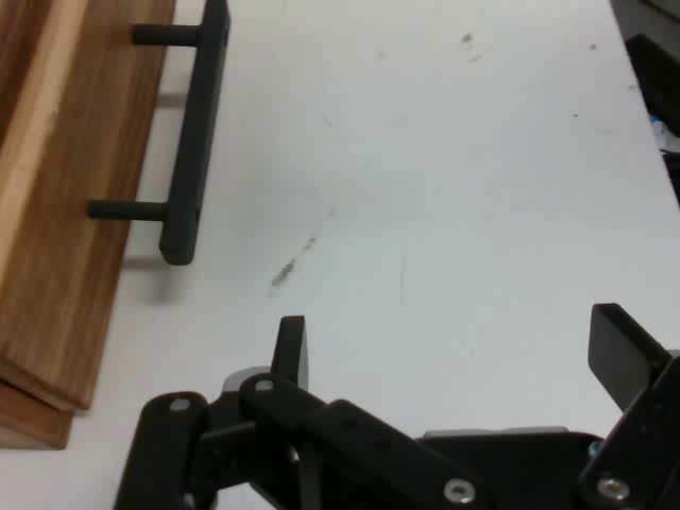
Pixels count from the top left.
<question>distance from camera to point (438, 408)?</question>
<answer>Depth: 13.2 inches.</answer>
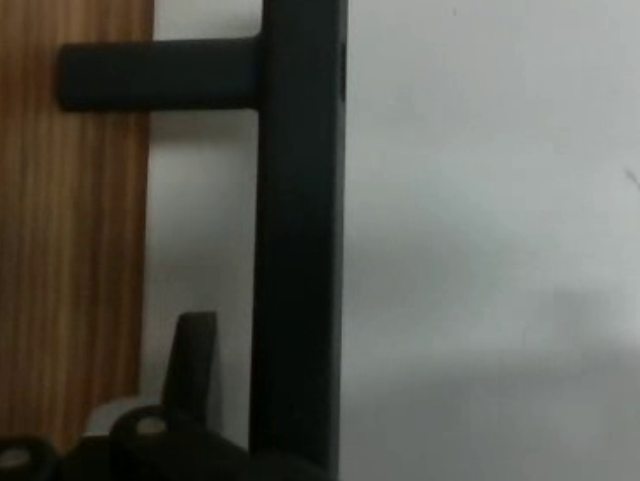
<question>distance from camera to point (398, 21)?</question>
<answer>Depth: 10.0 inches.</answer>
